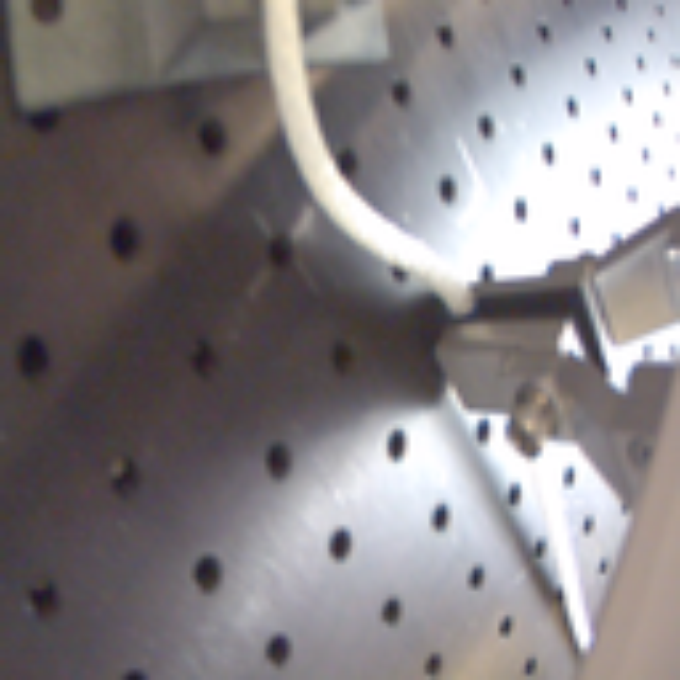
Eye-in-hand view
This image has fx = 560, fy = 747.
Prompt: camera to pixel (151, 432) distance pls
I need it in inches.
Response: 4.1

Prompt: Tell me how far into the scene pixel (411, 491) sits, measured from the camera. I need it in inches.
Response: 5.8

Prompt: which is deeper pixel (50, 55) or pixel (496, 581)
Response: pixel (496, 581)

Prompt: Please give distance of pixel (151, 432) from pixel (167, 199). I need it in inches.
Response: 1.4

